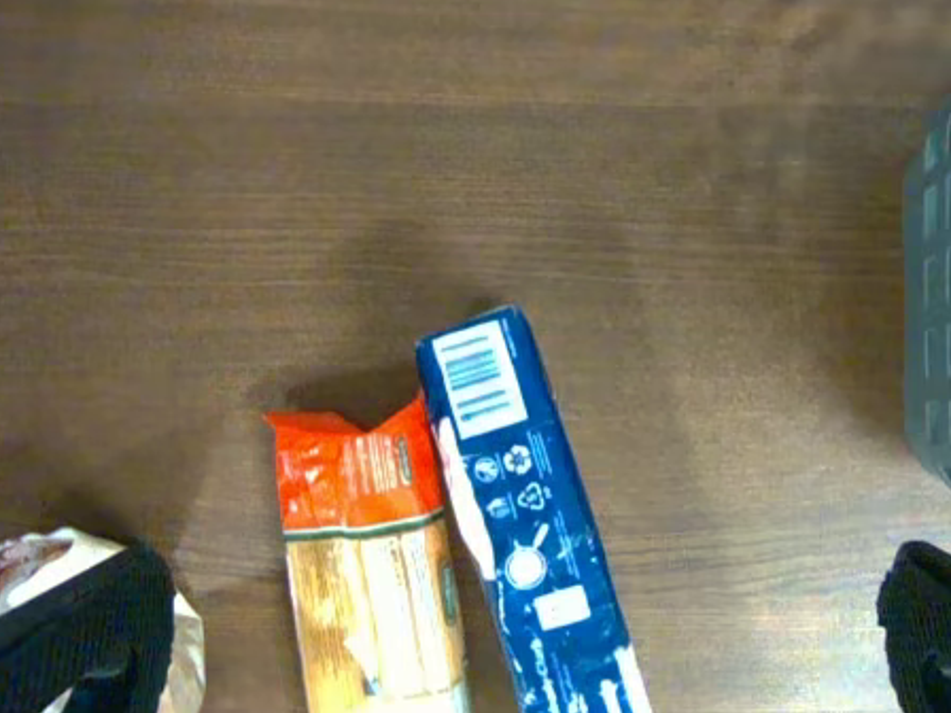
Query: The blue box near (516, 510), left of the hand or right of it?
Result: Hmm, left.
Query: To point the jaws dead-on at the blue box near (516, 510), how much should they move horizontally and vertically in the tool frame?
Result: Move the gripper 14 mm to the left and 125 mm down.
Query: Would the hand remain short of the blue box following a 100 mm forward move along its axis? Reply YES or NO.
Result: YES
